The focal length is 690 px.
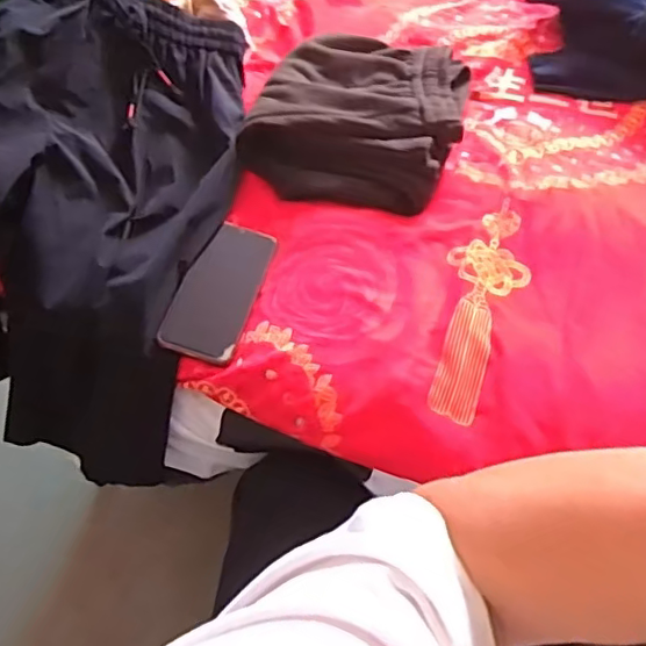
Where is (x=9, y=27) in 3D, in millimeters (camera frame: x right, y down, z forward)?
(-306, -289, 648)

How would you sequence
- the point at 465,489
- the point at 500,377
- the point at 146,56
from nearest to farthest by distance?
the point at 465,489 → the point at 500,377 → the point at 146,56

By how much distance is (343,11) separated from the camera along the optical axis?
1.001 metres

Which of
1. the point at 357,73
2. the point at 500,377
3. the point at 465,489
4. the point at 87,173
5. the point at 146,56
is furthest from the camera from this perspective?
the point at 357,73

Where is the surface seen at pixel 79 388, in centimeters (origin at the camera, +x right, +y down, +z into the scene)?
(-24.4, 6.6, 68.1)

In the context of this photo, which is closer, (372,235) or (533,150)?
(372,235)

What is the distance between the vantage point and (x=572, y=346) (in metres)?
0.638

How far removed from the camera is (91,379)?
67.3 centimetres

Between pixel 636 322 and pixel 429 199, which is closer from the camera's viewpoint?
pixel 636 322

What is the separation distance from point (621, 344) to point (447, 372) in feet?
0.525

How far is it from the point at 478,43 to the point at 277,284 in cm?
52.1

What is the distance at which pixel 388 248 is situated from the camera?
0.721 meters

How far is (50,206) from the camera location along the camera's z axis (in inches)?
25.95

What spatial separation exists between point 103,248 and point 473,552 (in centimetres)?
50.1

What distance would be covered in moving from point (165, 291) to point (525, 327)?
34.8 centimetres

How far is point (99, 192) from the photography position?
69.0cm

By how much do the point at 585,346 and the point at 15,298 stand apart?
1.785 feet

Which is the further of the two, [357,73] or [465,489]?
[357,73]

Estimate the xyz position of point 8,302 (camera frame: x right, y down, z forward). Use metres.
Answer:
(-0.312, -0.020, 0.667)

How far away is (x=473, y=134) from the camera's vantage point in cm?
83.8

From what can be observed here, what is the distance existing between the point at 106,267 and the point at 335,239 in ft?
0.778

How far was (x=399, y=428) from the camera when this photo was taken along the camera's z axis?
606 millimetres

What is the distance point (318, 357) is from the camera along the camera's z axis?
63.8 centimetres
